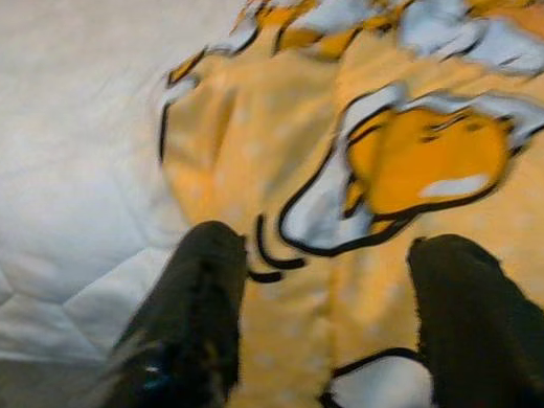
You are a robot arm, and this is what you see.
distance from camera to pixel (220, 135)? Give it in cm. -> ~30 cm
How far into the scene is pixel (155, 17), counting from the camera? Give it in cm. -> ~66 cm
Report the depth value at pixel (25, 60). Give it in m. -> ~0.56 m
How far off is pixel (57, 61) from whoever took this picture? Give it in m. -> ~0.55 m
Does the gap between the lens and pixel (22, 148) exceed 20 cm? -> yes
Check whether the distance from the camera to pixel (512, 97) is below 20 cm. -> no
